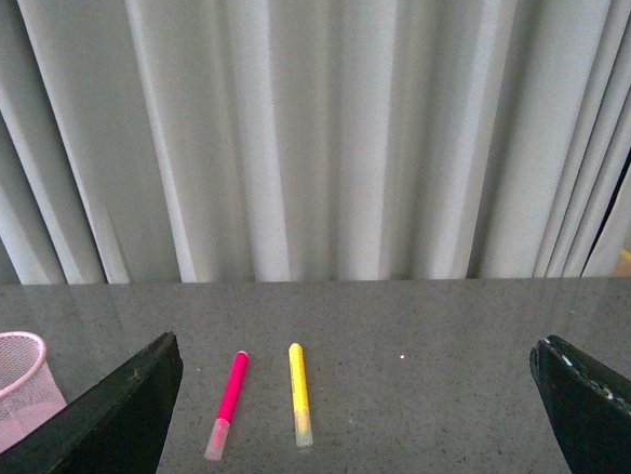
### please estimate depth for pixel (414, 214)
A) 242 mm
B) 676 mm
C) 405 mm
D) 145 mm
B)

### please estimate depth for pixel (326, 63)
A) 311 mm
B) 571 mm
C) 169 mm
B)

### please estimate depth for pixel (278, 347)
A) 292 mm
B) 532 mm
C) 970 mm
B)

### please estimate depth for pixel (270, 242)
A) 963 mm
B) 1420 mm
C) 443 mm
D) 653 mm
D)

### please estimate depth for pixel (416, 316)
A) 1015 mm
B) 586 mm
B)

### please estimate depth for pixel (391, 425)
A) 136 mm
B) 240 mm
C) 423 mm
C)

